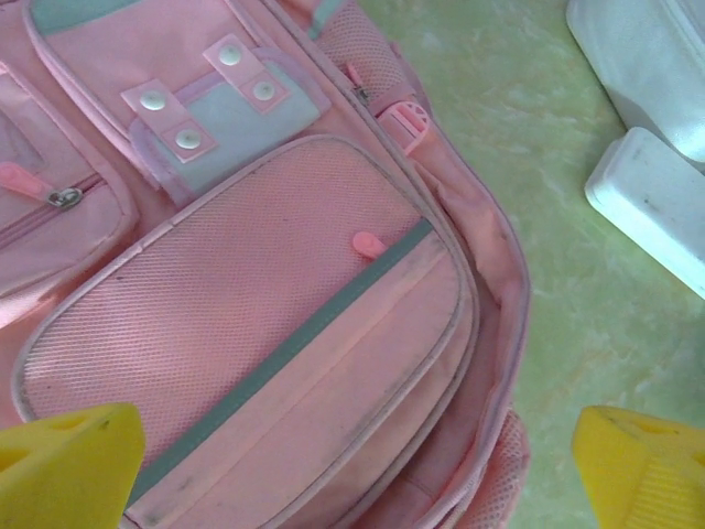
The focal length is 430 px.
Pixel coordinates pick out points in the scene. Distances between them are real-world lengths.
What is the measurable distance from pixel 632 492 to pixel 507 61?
1.377 ft

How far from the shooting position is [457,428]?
0.770 feet

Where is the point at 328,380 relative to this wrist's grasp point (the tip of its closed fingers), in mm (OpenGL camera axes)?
(-13, -29, -124)

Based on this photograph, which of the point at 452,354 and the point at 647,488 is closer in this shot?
the point at 647,488

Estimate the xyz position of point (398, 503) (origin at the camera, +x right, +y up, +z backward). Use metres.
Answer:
(0.024, -0.125, -0.224)

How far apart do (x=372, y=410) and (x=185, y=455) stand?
0.09m

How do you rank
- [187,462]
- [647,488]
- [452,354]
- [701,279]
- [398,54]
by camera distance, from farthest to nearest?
1. [701,279]
2. [398,54]
3. [452,354]
4. [187,462]
5. [647,488]

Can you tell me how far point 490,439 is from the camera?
229mm

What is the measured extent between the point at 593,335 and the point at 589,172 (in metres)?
0.15

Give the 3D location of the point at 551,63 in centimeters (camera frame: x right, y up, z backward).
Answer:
(19.6, 19.8, -42.2)

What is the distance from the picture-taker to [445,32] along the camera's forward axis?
0.40m

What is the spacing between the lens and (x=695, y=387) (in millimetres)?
350

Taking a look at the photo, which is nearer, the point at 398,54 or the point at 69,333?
the point at 69,333

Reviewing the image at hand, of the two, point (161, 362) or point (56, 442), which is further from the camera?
point (161, 362)

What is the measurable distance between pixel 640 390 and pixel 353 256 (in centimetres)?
26.9

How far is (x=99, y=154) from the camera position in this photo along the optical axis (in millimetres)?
238

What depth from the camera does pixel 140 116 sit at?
0.25 m

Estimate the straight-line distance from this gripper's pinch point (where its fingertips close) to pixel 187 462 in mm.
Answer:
135

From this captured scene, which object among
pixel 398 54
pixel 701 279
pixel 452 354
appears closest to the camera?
pixel 452 354

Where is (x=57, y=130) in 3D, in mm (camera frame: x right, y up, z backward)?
(-162, 73, -236)

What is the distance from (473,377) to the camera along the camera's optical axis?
24.9 centimetres

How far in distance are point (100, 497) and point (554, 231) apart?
1.199 feet

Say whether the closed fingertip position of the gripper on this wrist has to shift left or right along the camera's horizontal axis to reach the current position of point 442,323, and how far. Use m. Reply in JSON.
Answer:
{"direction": "right", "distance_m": 0.049}

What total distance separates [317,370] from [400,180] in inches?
4.90

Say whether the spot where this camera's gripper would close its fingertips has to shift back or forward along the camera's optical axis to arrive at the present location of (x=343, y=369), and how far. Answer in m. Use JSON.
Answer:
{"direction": "forward", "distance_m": 0.128}

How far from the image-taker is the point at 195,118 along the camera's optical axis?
0.831 feet

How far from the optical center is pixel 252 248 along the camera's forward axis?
0.23m
